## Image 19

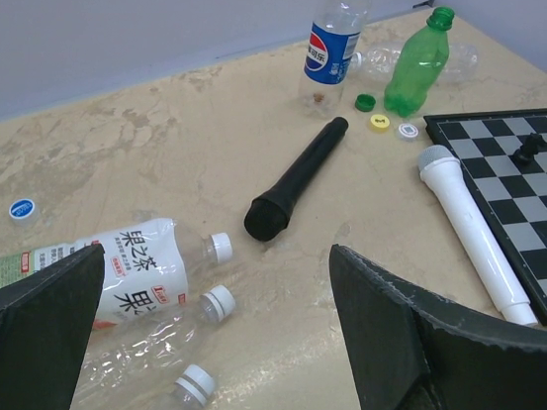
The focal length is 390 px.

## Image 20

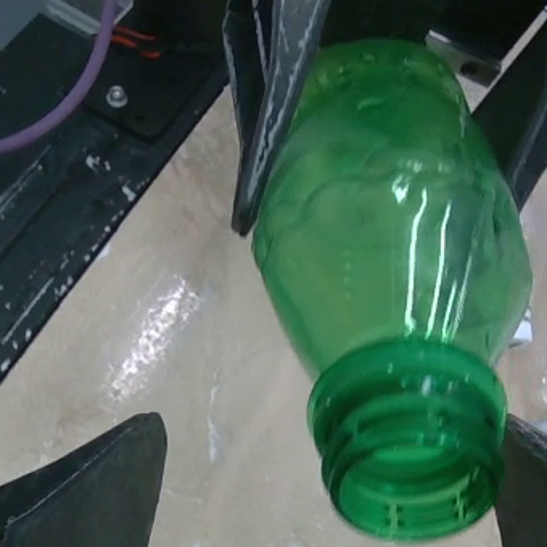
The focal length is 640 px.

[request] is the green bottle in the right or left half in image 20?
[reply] right
